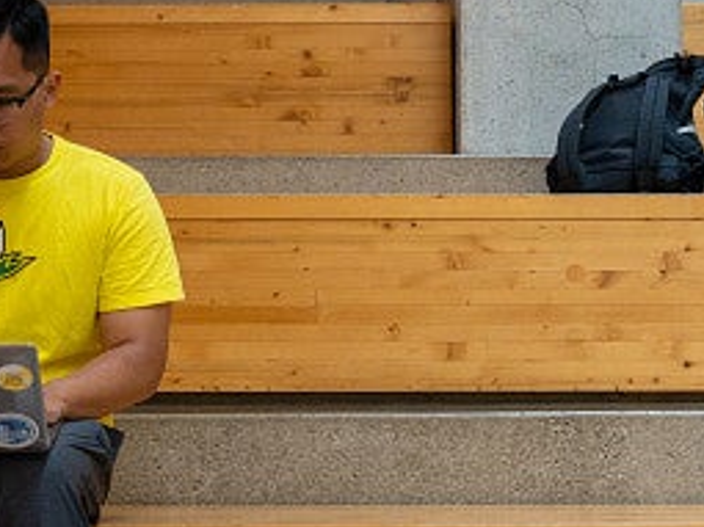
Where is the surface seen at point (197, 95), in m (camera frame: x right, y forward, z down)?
(-0.31, 4.28, -0.33)

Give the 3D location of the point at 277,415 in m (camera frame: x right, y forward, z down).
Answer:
(-0.11, 3.14, 0.22)

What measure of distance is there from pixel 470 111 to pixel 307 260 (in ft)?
3.12

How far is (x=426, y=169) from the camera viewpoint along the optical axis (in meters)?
3.88

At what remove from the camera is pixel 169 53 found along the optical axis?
14.0 feet

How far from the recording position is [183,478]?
3099mm

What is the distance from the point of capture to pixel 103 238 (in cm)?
269

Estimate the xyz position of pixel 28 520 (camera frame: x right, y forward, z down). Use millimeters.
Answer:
(-376, 2507, 299)

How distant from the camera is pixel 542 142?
4183 mm

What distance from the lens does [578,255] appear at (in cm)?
330

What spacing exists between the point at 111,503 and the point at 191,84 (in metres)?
1.39

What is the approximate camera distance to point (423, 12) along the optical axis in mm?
4287

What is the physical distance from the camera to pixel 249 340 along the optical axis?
332 centimetres

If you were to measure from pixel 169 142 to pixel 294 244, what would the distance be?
100cm

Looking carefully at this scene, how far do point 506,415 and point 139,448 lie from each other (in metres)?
0.53

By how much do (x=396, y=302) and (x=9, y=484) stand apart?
931 millimetres

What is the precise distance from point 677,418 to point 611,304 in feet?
0.86

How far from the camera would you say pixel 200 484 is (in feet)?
10.2
